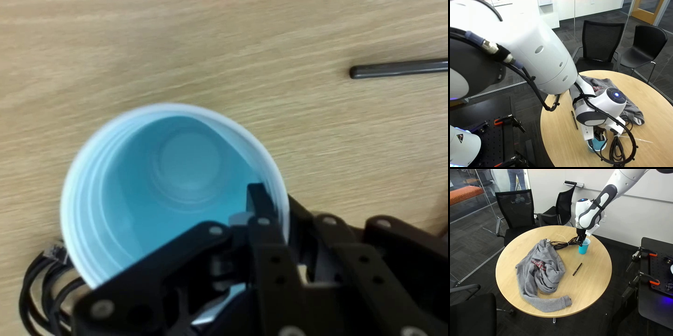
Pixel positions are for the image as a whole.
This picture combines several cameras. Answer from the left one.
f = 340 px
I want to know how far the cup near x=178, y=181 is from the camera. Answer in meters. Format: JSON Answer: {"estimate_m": 0.239}
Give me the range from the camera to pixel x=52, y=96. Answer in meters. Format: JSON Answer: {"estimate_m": 0.234}
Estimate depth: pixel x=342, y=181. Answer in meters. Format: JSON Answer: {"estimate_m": 0.276}
